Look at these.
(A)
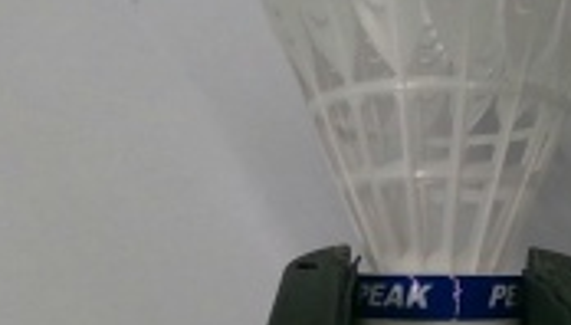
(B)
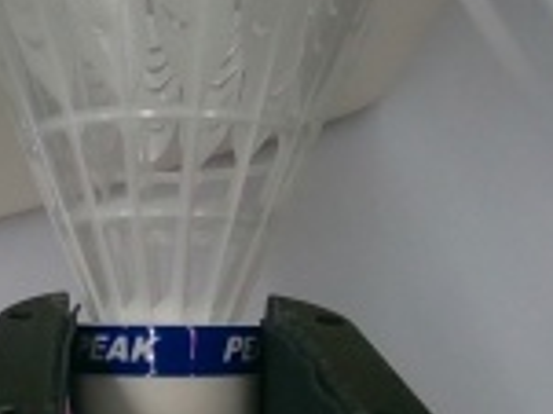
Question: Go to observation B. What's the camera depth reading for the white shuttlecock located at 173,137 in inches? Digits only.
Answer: 3.1

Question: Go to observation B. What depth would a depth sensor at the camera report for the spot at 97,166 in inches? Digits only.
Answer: 3.1

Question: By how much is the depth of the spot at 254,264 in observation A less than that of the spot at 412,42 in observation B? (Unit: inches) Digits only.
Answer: 6.6

